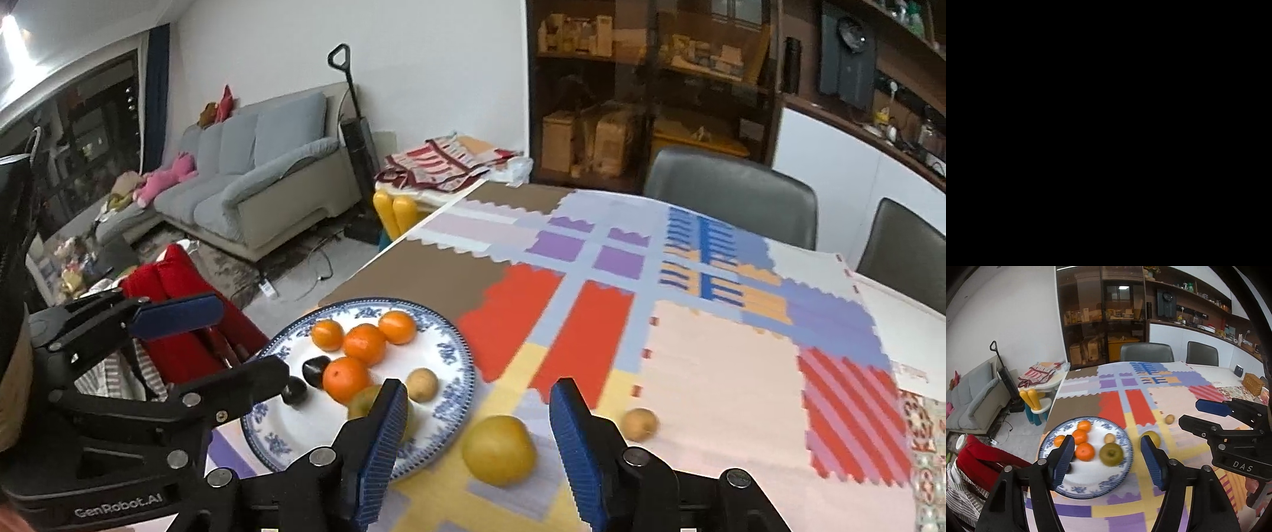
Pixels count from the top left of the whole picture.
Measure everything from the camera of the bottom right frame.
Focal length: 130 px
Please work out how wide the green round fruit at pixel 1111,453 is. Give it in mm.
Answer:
45 mm
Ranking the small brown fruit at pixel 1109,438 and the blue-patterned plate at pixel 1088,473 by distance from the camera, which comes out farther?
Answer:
the small brown fruit
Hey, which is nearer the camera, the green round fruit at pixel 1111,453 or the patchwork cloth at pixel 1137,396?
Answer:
the green round fruit
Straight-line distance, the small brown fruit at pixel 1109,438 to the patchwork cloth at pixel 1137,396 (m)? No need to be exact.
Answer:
0.21 m
